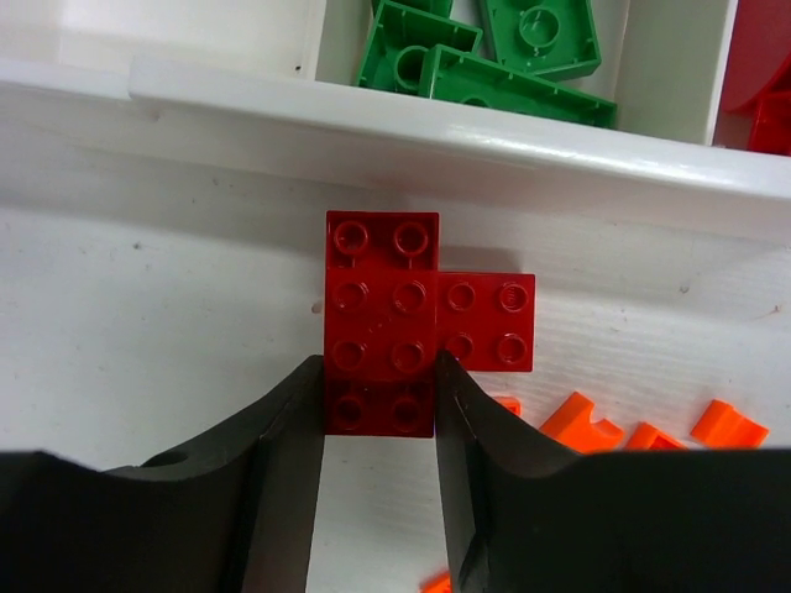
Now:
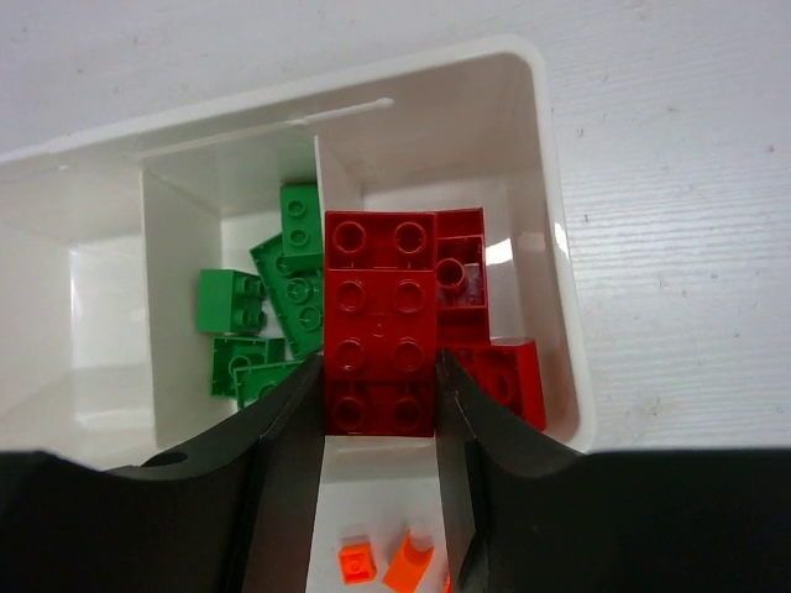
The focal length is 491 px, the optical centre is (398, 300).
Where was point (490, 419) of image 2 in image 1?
on the gripper
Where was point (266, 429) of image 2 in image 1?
on the gripper
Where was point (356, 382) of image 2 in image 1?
moved
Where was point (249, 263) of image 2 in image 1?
out of view
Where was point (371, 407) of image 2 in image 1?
moved
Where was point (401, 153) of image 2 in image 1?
out of view
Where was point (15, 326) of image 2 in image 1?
out of view
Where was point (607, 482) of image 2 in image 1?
on the gripper
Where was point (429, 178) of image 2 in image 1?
out of view
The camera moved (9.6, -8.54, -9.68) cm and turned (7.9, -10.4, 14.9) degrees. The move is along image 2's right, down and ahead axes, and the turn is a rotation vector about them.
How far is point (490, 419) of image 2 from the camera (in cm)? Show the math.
Same point in image 1: it moves with the camera, so can't triangulate
Depth by eye ~ 9.1 cm
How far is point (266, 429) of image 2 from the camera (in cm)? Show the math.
Same point in image 1: it moves with the camera, so can't triangulate
Depth by eye ~ 8.8 cm
